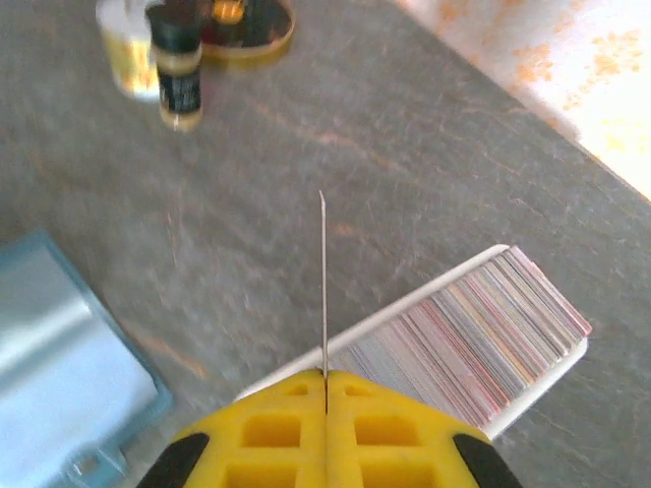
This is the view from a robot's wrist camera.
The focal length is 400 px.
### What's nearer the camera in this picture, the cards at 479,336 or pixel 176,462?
pixel 176,462

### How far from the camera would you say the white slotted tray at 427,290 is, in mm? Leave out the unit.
300

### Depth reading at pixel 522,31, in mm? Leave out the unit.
499

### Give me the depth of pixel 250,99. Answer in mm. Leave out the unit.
422

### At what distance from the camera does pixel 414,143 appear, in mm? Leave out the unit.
441

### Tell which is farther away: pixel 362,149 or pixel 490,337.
pixel 362,149

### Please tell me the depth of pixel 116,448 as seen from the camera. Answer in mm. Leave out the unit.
242

